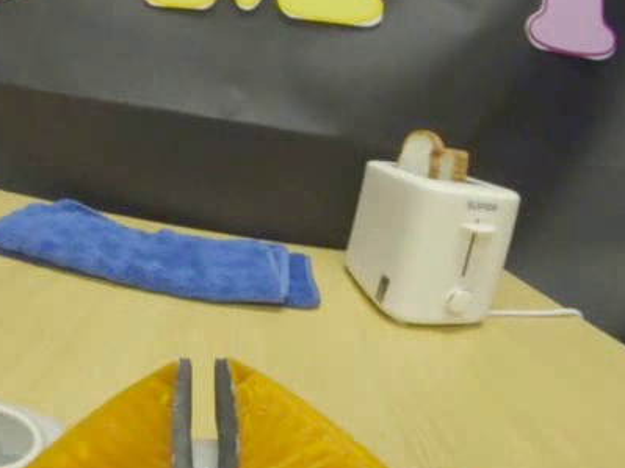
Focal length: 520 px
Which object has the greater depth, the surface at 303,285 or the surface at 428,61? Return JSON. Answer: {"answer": "surface at 428,61"}
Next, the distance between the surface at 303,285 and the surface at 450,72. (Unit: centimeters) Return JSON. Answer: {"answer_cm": 39.7}
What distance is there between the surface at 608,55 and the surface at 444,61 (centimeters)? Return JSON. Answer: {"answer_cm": 27.1}
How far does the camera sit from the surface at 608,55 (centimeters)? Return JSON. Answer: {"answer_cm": 64.6}
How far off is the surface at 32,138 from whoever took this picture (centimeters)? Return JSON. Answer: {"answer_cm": 74.5}
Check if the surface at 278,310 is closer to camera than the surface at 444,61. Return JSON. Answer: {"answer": true}
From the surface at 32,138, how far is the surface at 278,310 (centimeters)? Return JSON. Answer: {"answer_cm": 54.8}
